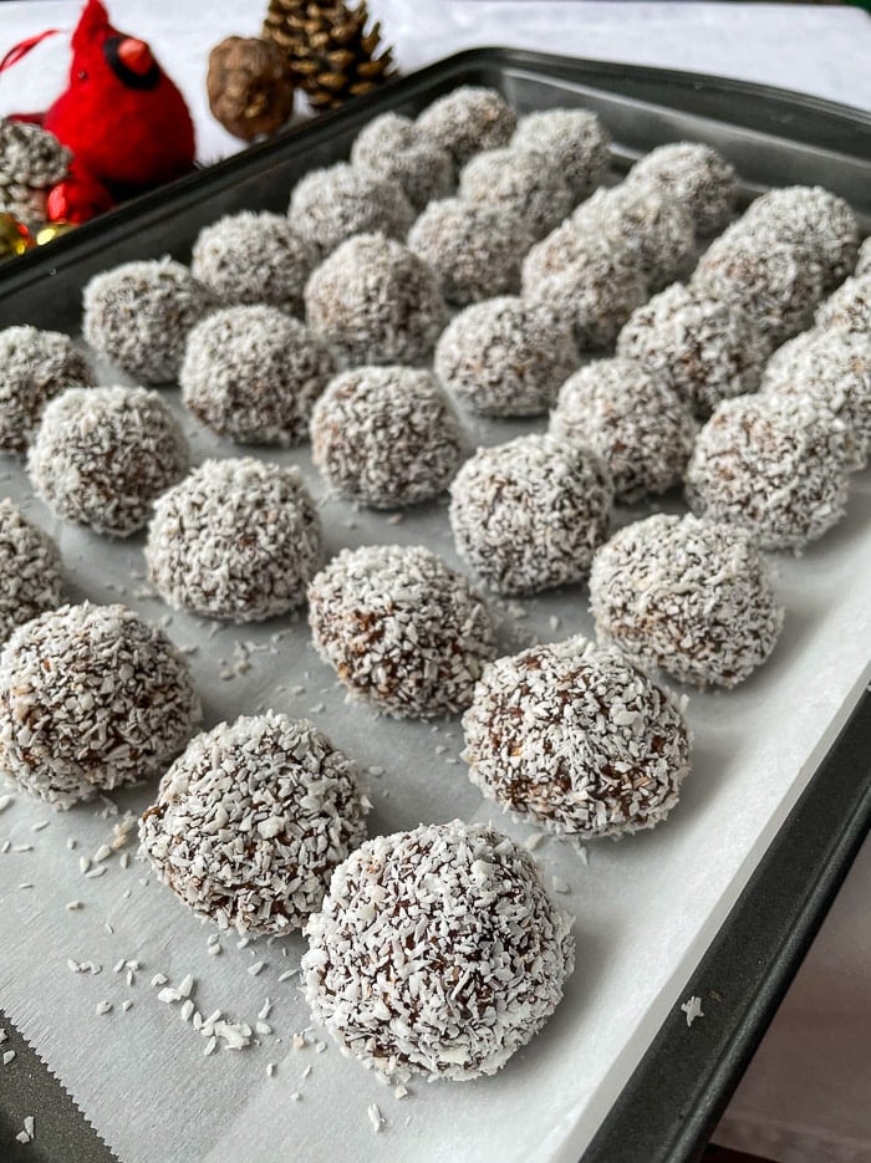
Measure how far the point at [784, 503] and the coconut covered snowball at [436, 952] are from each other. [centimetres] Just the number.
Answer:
11.7
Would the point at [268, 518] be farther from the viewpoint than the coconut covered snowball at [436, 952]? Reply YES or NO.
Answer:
YES.
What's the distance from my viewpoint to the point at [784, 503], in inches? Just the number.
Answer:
11.5
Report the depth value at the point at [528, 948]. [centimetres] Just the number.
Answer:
22.3
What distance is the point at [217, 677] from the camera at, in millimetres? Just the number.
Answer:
290
